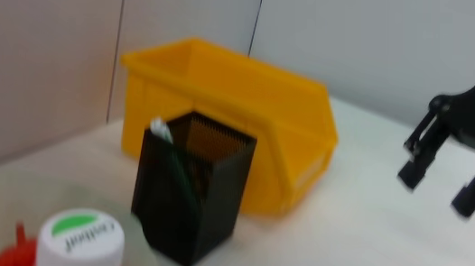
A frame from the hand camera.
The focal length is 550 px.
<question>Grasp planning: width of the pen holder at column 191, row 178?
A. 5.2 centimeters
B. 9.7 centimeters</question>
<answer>B</answer>
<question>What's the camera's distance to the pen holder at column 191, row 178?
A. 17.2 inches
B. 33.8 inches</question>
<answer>A</answer>
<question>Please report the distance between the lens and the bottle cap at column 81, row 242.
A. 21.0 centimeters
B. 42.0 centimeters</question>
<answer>A</answer>
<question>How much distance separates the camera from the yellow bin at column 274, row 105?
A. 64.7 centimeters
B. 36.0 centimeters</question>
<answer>A</answer>
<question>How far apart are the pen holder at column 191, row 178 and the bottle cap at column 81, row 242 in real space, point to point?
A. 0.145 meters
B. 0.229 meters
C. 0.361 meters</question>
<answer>B</answer>
